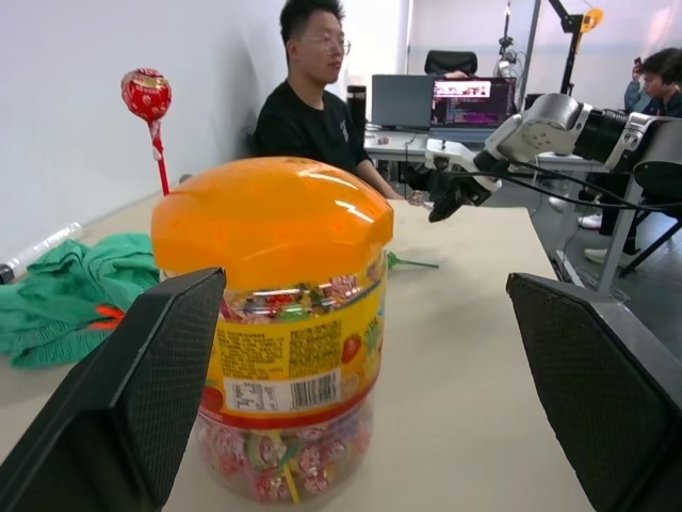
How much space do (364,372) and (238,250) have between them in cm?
9.9

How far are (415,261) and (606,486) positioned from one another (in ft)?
1.743

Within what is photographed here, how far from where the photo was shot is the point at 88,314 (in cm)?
39.3

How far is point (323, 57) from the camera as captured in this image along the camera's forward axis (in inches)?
40.22

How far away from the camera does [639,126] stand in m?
0.418

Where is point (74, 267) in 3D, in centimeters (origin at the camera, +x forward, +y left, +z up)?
(41.3, 26.3, -1.0)

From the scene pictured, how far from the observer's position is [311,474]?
0.823 ft

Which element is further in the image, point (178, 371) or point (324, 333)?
point (324, 333)

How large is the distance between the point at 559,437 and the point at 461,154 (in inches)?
18.98

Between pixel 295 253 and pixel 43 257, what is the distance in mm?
400

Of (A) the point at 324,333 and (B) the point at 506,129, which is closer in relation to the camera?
(A) the point at 324,333

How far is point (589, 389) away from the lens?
70 millimetres

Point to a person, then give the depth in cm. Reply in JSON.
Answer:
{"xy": [310, 101], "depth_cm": 110.7}

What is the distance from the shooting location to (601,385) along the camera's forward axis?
6.8 centimetres

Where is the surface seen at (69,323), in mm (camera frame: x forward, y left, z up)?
(387, 251, -62)

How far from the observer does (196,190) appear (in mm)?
216

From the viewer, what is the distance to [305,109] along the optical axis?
110.1cm

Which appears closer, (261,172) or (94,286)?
(261,172)
